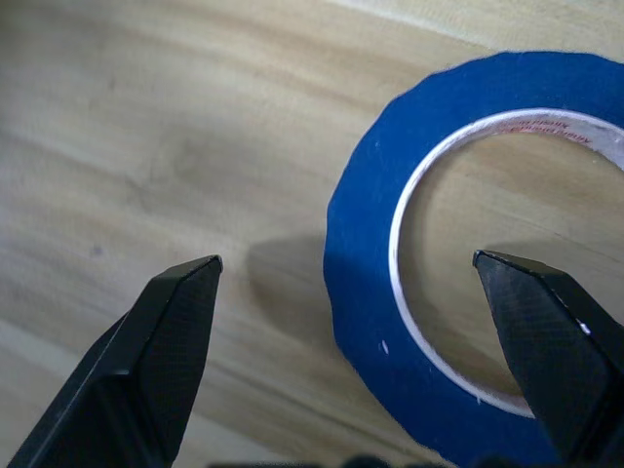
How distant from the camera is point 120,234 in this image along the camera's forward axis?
0.119m

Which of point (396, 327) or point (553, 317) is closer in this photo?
point (553, 317)

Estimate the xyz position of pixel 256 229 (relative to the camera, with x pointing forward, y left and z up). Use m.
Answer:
(0.115, 0.015, 0.001)

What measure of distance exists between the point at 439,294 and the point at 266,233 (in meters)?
0.052

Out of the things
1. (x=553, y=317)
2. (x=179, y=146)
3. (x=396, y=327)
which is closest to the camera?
(x=553, y=317)

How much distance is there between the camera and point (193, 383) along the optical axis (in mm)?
82

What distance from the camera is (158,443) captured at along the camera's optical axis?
6.7cm

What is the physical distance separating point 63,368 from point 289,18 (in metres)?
0.130

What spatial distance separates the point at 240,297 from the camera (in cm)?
11.3

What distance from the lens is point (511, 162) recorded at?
0.111 metres

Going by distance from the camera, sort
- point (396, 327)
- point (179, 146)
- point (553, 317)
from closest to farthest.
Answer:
point (553, 317) < point (396, 327) < point (179, 146)

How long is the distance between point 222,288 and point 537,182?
96 millimetres

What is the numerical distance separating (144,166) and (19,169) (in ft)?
0.142

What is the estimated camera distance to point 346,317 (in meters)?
0.105

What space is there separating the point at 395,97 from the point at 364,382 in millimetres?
83

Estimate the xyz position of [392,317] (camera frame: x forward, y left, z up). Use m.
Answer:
(0.101, -0.022, -0.022)

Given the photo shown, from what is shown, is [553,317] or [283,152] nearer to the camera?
[553,317]

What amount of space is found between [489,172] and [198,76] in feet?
0.310

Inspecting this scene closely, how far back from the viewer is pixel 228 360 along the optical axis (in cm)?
11.2

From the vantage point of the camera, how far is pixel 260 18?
12.4 centimetres

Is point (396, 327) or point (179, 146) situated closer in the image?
point (396, 327)

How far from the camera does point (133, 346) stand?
64 mm

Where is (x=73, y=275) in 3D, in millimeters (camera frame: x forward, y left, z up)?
(119, 73, -13)
